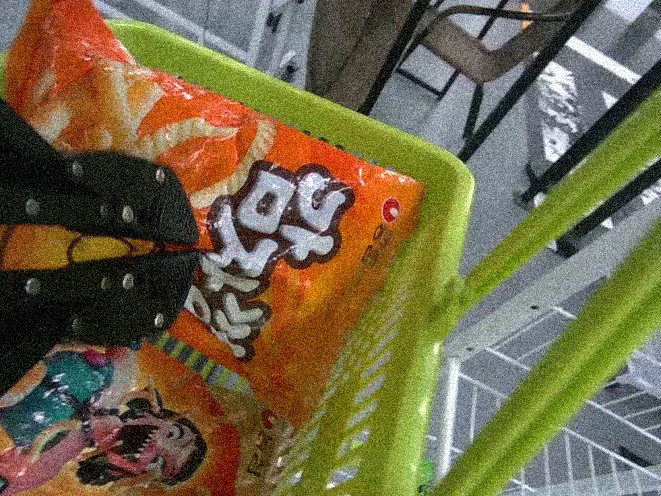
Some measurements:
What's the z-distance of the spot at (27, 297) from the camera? About 11.2 centimeters
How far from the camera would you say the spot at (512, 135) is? About 233.9 centimeters
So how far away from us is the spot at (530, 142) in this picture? About 237.5 centimeters
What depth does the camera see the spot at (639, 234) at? About 23.0 centimeters
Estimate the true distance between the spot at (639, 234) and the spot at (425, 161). About 13.5 centimeters
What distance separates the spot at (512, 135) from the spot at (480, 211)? About 83.5 centimeters
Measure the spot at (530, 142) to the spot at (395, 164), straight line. About 241.6 centimeters
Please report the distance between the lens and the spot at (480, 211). About 178.0 centimeters
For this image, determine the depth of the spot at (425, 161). About 28.7 centimeters
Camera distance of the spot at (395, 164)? About 29.6 centimeters
